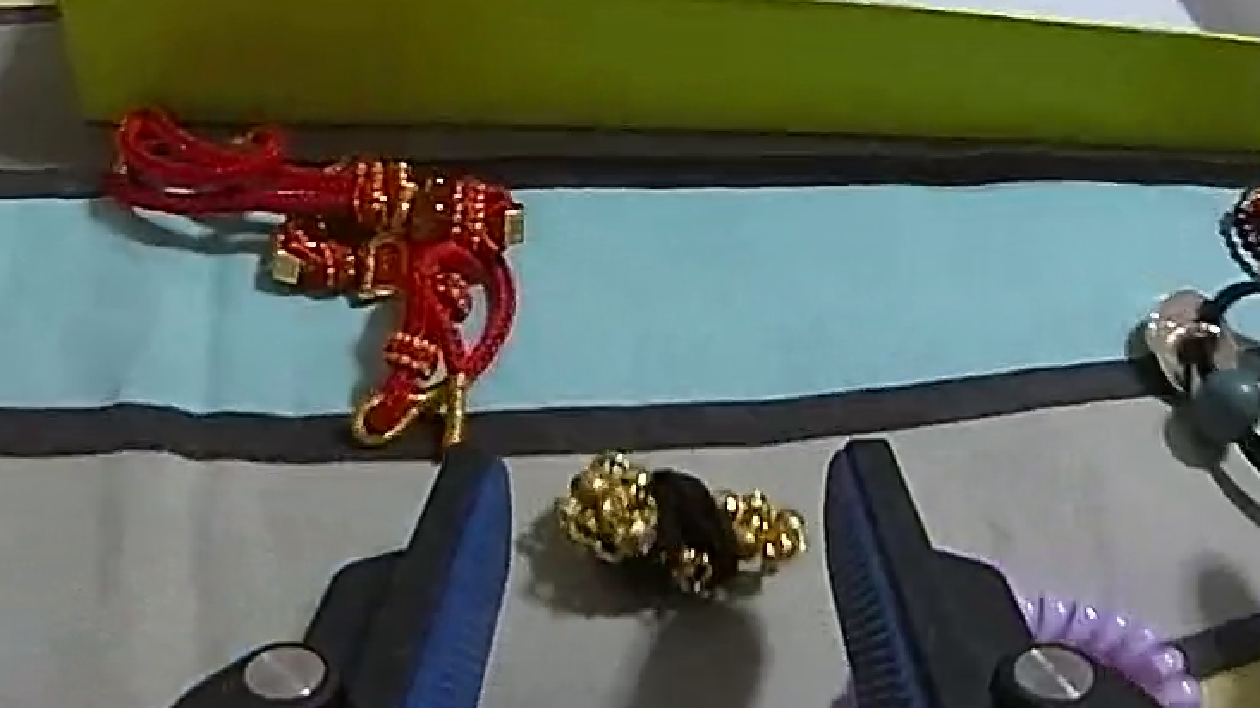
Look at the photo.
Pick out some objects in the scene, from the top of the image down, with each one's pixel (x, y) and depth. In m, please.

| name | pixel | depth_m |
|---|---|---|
| red braided bracelet | [366, 229] | 0.159 |
| gold beaded hair tie | [703, 542] | 0.129 |

